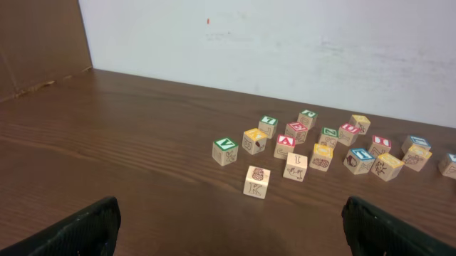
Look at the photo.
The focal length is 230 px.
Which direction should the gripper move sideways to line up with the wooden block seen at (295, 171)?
right
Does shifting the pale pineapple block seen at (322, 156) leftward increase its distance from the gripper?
no
